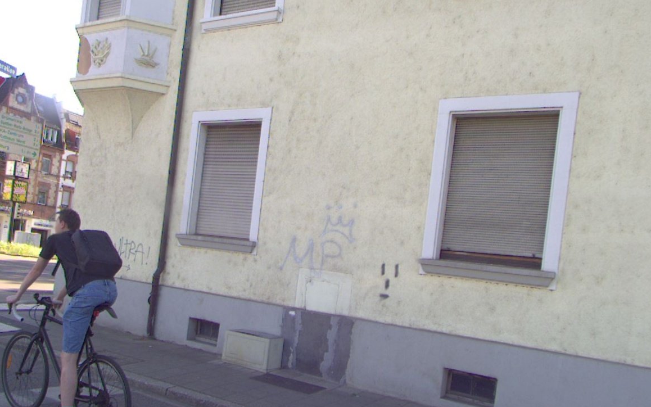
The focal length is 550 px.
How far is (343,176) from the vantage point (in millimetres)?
7597

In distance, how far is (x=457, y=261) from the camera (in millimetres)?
6914

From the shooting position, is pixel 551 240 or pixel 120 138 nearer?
pixel 551 240

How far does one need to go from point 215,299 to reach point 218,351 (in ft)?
2.43

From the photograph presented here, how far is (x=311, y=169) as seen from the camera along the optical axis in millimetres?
7807

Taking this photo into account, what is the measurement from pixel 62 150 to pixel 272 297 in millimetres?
65264

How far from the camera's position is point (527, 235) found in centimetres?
656

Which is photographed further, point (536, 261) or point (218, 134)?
point (218, 134)

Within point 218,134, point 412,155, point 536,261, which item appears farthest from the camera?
point 218,134

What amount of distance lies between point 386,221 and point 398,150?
2.87 feet

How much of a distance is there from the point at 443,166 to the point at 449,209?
52cm

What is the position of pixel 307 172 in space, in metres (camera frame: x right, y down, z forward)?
(-0.26, -0.41, 7.87)

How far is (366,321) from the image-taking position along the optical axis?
7072 mm

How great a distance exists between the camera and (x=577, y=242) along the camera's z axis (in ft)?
20.3

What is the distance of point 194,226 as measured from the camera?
28.9ft

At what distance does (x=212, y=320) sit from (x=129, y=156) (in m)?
3.34

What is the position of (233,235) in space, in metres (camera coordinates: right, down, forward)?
(-1.43, 0.47, 8.50)

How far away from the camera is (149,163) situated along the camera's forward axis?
30.6 feet

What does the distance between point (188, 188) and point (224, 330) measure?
2305mm

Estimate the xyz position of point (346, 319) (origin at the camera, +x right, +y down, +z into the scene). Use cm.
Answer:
(28, 146, 721)

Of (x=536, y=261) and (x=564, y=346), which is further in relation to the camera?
(x=536, y=261)

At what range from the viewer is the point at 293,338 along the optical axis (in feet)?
24.6

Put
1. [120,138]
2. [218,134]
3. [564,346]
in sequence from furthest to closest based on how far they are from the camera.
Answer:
[120,138] > [218,134] > [564,346]
